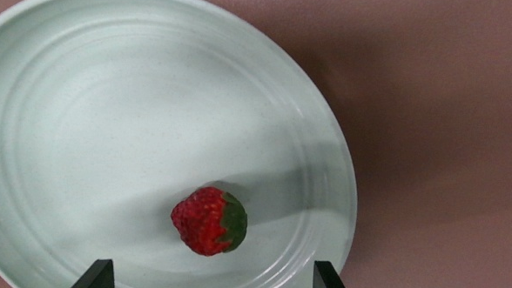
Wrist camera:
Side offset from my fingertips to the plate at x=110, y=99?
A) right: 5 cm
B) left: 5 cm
B

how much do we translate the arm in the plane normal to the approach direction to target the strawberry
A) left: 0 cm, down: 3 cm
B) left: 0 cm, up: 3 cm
B

